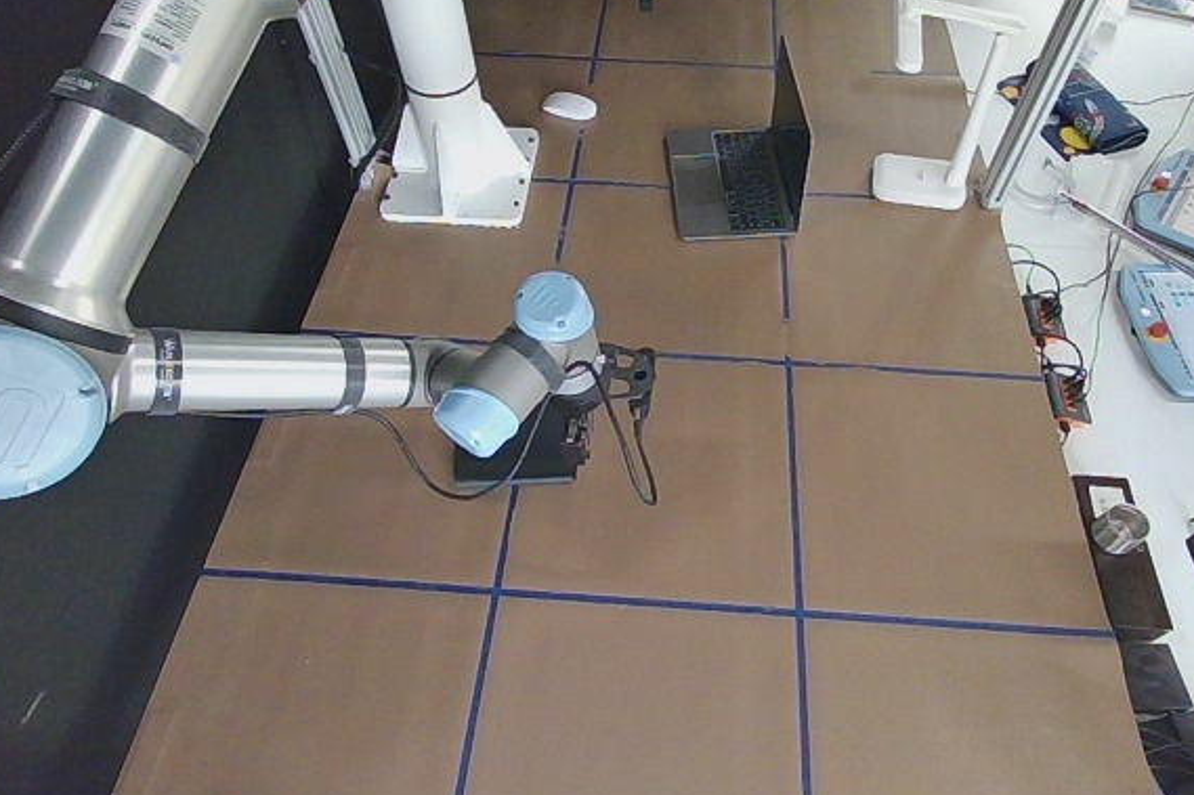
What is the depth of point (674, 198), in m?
1.452
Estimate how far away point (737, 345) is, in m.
1.259
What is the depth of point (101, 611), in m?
0.988
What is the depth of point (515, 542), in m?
1.062
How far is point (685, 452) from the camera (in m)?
1.145
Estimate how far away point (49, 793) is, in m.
0.910
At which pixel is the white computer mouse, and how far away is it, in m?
(557, 103), 1.590 m
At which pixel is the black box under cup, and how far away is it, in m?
(1134, 598), 1.057 m
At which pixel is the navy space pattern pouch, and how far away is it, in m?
(1088, 116), 1.723 m
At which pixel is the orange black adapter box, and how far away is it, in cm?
(1046, 315), 137.9 cm
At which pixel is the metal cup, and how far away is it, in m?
(1117, 529), 1.082 m
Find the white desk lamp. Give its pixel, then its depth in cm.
(899, 179), 145.2 cm
